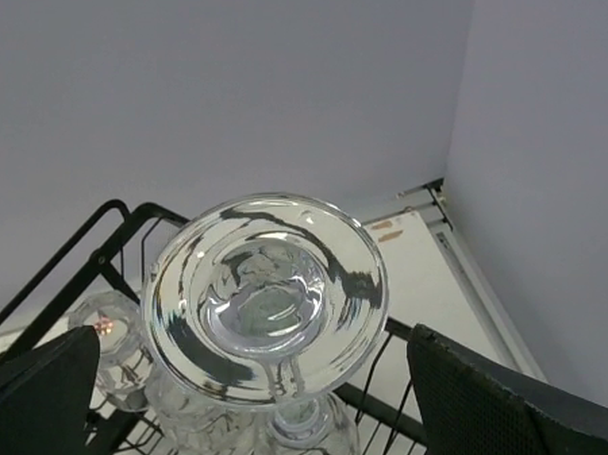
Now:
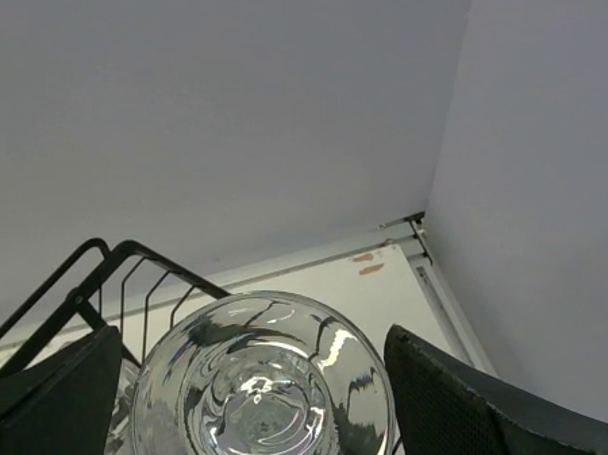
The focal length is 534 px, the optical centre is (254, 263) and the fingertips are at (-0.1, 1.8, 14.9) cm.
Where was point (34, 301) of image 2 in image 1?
[53, 265]
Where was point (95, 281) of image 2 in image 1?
[116, 242]
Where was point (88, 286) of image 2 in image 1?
[110, 248]
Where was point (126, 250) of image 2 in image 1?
[146, 212]
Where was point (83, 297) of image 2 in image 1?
[105, 258]
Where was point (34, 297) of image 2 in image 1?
[53, 261]
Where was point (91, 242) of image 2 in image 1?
[110, 203]
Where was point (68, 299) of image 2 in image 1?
[91, 259]
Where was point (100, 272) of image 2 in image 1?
[121, 233]
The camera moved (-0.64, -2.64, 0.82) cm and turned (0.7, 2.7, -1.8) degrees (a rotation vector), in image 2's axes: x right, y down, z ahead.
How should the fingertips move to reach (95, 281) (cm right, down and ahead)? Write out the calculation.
Same point in image 1: (116, 242)
Lens distortion: small
Corrected for the turn = (116, 242) rotated by (-0.7, -2.7, 1.8) degrees = (90, 244)
Parallax in y = 244 − 281 = -37 px
Pixels from centre = 244 − 263 = -19 px
Depth = (focal length × move down − pixels from centre × move ahead) ÷ parallax = (534 × (-2.64) − (-19) × 0.82) ÷ (-37) = (-1409.76 − (-15.58)) ÷ (-37) = -1394.18 ÷ (-37) = 37.7 cm
Right of the camera = (x − centre x) × depth ÷ focal length = (95 − 254) × 37.7 ÷ 534 = -11.2 cm
Down from the camera = (y − centre y) × depth ÷ focal length = (281 − 263) × 37.7 ÷ 534 = 1.3 cm
Offset = (right, down, depth) − fingertips = (-11.2, 1.3, 37.7) − (-0.1, 1.8, 14.9) = (-11.1, -0.5, 22.8) cm
Is that point where the fingertips would close? no
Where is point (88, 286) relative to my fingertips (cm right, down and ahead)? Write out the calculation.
Same point in image 1: (110, 248)
Lens distortion: small
Corrected for the turn = (110, 248) rotated by (-0.7, -2.7, 1.8) degrees = (83, 249)
Parallax in y = 249 − 286 = -37 px
Pixels from centre = 249 − 263 = -14 px
Depth = (focal length × move down − pixels from centre × move ahead) ÷ parallax = (534 × (-2.64) − (-14) × 0.82) ÷ (-37) = (-1409.76 − (-11.48)) ÷ (-37) = -1398.28 ÷ (-37) = 37.8 cm
Right of the camera = (x − centre x) × depth ÷ focal length = (88 − 254) × 37.8 ÷ 534 = -11.8 cm
Down from the camera = (y − centre y) × depth ÷ focal length = (286 − 263) × 37.8 ÷ 534 = 1.6 cm
Offset = (right, down, depth) − fingertips = (-11.8, 1.6, 37.8) − (-0.1, 1.8, 14.9) = (-11.7, -0.2, 22.9) cm
Is that point where the fingertips would close? no
